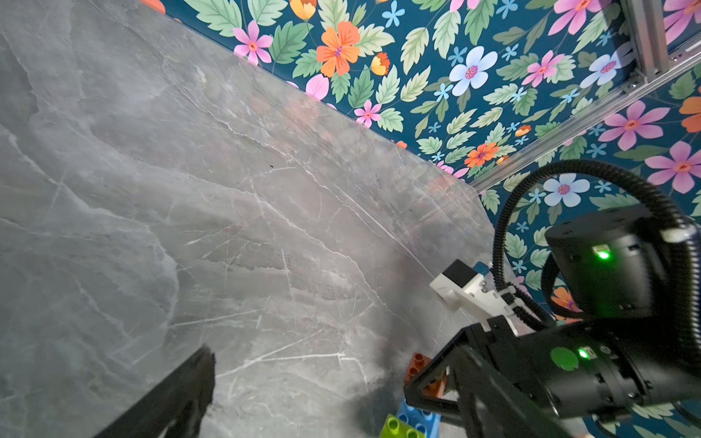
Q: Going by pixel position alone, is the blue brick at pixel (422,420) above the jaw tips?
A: No
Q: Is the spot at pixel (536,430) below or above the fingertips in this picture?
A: Below
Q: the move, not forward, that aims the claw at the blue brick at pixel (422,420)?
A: Right 72 mm, down 150 mm
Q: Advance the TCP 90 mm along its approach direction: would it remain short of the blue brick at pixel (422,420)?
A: No
